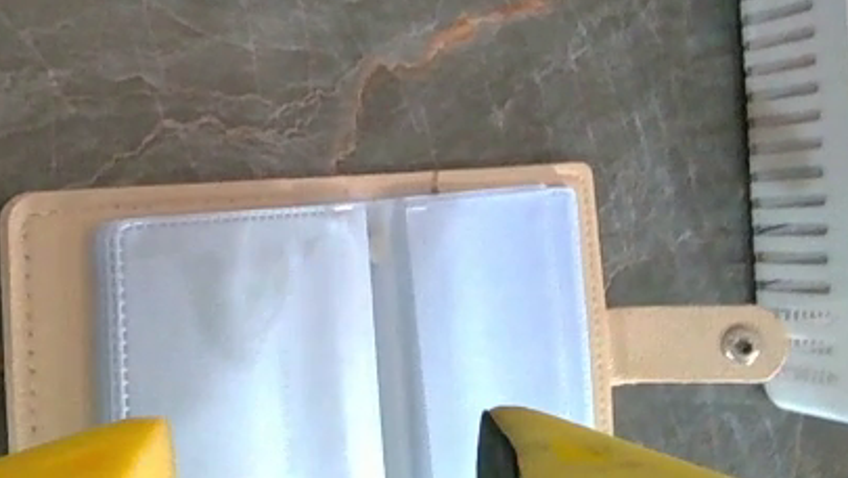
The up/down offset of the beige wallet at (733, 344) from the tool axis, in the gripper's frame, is 77 mm down.
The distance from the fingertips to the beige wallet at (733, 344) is 180 mm.
